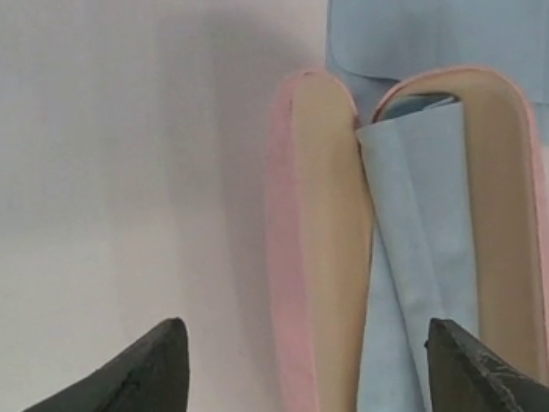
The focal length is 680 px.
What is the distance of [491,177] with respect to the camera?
224 mm

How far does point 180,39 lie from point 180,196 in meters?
0.054

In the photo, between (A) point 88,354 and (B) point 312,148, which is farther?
(A) point 88,354

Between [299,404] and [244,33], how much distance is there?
0.429 ft

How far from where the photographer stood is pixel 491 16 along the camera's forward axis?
0.264 meters

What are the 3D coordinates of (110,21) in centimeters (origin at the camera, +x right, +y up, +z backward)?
(-5.5, 6.2, -23.6)

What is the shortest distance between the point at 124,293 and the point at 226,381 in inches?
1.84

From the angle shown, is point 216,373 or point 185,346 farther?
point 216,373

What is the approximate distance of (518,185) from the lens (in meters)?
0.213

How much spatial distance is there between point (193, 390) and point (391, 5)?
0.520ft

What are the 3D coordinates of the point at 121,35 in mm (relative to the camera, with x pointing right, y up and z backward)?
(-51, 57, -236)

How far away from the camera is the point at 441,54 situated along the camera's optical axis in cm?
25.9

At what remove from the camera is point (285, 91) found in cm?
19.9

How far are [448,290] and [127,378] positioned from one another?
0.148 meters

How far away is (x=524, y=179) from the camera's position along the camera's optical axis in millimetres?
210

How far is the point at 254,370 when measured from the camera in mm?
238

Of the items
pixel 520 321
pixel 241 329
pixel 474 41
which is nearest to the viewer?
pixel 520 321

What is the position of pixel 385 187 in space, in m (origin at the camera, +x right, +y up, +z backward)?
(0.039, 0.006, -0.234)

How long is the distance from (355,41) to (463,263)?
0.091 metres

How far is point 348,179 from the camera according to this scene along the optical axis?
0.758ft

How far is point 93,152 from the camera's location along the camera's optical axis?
23.2 cm

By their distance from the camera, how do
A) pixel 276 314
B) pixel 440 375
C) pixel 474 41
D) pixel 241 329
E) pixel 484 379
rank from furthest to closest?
pixel 474 41 > pixel 241 329 > pixel 276 314 > pixel 440 375 > pixel 484 379

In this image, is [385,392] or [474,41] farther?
[474,41]
